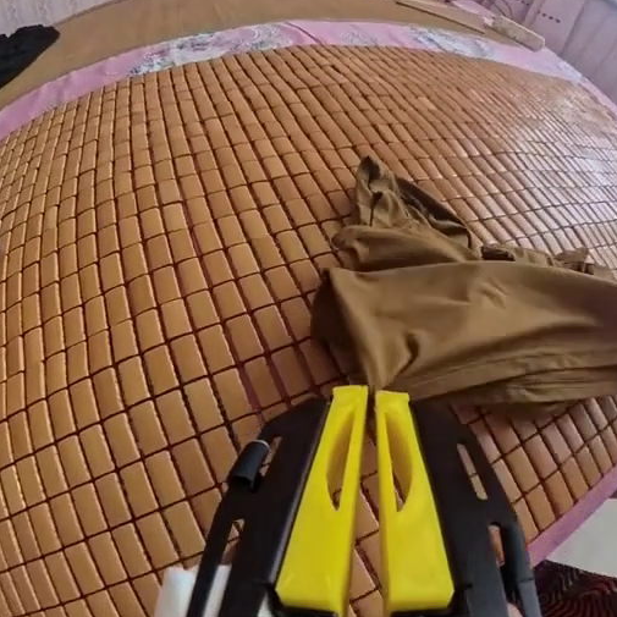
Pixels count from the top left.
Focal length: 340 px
The surface at (x=113, y=422) and the surface at (x=356, y=263) differ in depth, and the closer of them is the surface at (x=113, y=422).
Checking the surface at (x=176, y=502) against the surface at (x=92, y=403), the one with less depth is the surface at (x=176, y=502).
Seen from the camera, the surface at (x=95, y=528) lies at a depth of 24.4cm.
In this image, the depth of the surface at (x=214, y=172) is roughly 45.5cm.
The surface at (x=475, y=152) is at a depth of 53.0cm.
The surface at (x=95, y=528) and the surface at (x=176, y=502) are 8.8cm apart.
Going straight from the surface at (x=92, y=403) to the surface at (x=214, y=172) covers 31.9cm.
